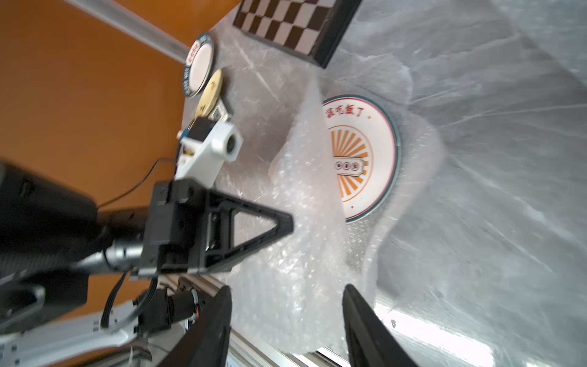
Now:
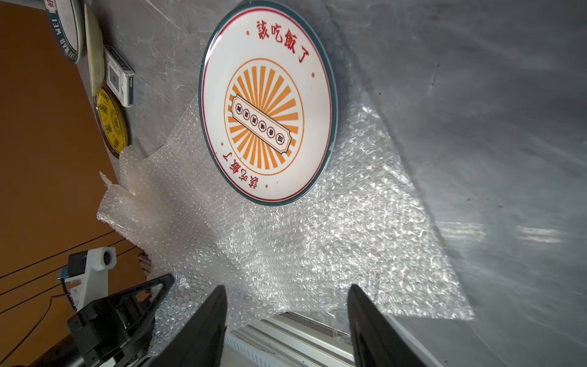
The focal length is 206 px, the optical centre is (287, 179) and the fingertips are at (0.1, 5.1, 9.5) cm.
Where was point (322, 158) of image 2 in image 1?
[381, 194]
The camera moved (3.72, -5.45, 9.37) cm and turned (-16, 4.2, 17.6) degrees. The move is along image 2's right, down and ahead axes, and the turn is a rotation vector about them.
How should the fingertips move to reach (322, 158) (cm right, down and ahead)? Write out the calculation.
In image 1: (381, 194)
Lens distortion: small, but non-square pixels can throw off triangulation
Depth by eye: about 19.2 cm
Right of the camera = (x - centre x) * depth / focal length = (322 - 287) * 19.2 / 206 = 3.3 cm
Down from the camera = (y - centre y) * depth / focal length = (158 - 179) * 19.2 / 206 = -2.0 cm
Offset = (right, down, depth) - fingertips = (3.3, -2.0, 19.2) - (0.1, 5.1, 9.5) = (3.2, -7.1, 9.7) cm
If I closed now, would that point be between the fingertips? no
